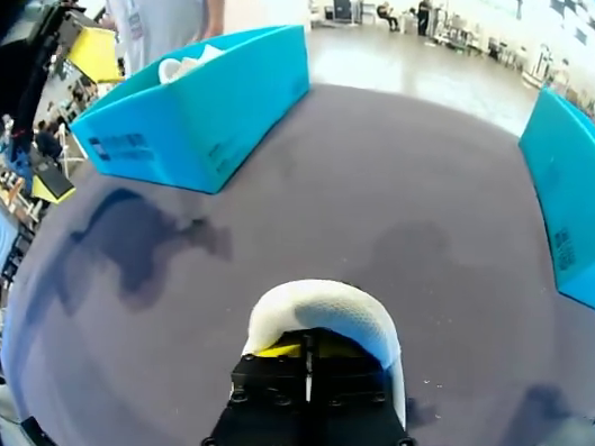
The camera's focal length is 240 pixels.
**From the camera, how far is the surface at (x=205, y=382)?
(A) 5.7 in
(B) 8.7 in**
A

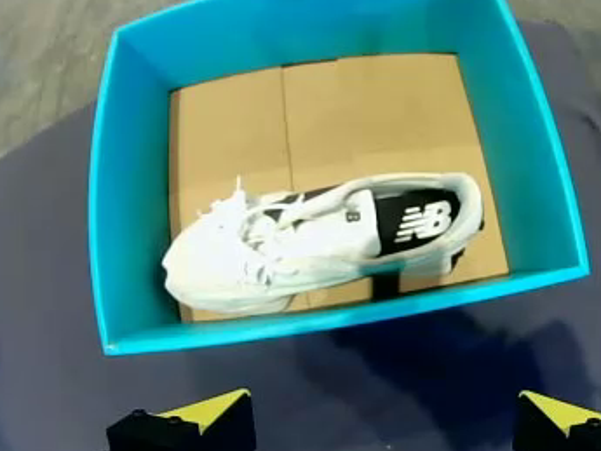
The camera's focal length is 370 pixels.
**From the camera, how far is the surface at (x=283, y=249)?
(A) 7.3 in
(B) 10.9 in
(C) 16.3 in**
B

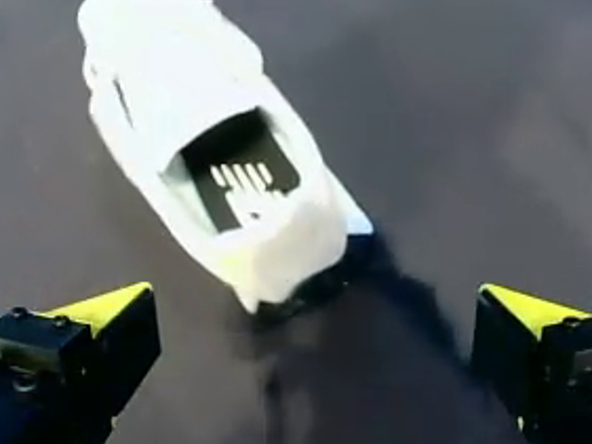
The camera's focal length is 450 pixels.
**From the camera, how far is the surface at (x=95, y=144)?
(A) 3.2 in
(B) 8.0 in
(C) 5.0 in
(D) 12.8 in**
D

